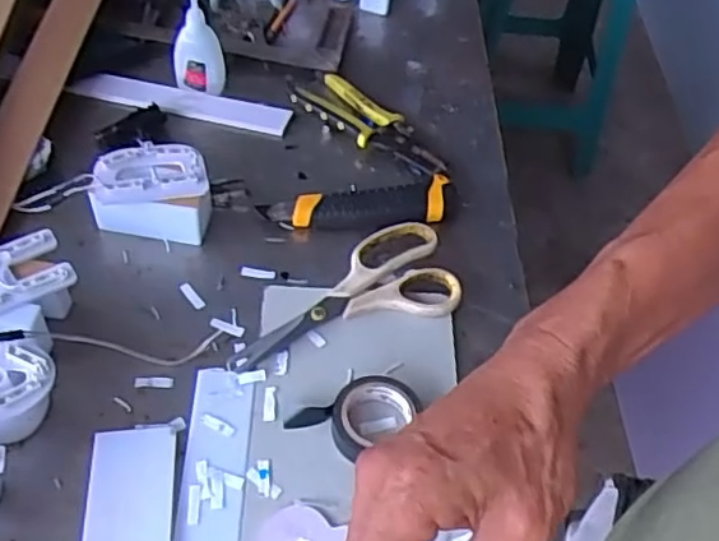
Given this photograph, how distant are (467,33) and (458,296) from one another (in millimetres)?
360

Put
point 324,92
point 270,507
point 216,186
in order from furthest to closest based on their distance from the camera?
1. point 324,92
2. point 216,186
3. point 270,507

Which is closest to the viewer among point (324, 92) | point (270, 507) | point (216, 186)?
point (270, 507)

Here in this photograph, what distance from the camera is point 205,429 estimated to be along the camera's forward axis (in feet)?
1.637

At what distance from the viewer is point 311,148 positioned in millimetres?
687

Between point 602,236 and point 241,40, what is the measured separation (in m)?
1.164

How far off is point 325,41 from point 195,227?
285 mm

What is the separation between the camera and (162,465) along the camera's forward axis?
481 millimetres

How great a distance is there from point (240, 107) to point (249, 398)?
29.5 centimetres

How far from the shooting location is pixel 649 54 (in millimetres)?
1739

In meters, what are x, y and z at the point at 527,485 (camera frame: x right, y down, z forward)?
(0.061, 0.079, 0.280)

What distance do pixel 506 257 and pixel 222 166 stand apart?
24.9 centimetres

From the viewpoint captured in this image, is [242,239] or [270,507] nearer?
[270,507]

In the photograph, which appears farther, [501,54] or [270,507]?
[501,54]

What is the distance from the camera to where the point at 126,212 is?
578mm

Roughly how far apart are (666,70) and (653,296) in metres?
1.633

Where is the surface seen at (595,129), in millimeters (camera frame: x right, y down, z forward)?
(552, -329, 1787)

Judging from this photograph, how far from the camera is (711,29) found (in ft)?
5.703

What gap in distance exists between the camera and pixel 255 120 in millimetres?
688

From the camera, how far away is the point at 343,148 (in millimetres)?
680

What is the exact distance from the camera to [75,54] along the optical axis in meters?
0.694

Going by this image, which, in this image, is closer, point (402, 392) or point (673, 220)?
point (673, 220)

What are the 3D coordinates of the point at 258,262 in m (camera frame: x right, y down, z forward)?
(-0.079, -0.006, 0.594)
